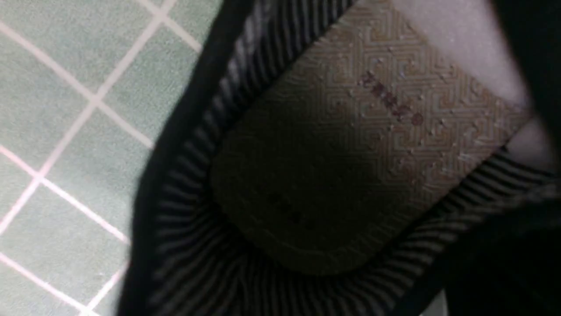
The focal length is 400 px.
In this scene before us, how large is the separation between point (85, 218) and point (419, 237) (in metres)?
0.131

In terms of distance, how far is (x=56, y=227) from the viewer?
164 millimetres

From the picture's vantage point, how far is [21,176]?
0.523ft

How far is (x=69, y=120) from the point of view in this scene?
0.156 m

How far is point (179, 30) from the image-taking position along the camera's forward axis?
146 mm

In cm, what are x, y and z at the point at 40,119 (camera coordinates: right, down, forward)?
(-9.6, -1.8, 15.5)

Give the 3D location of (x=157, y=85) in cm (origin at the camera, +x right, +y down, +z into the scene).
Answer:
(-5.0, -3.0, 15.2)

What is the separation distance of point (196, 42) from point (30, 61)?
0.064 m

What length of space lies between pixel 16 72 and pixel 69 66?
0.83 inches

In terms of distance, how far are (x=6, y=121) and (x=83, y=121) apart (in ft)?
0.099

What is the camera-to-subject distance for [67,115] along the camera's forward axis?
6.11 inches

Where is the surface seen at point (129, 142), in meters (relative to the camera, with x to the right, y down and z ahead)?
(-0.063, -0.009, 0.157)

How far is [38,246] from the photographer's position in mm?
166

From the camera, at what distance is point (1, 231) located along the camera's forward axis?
0.165 meters

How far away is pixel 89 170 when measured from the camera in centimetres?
15.9

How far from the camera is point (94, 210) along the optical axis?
0.535 feet

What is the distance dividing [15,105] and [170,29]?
69mm
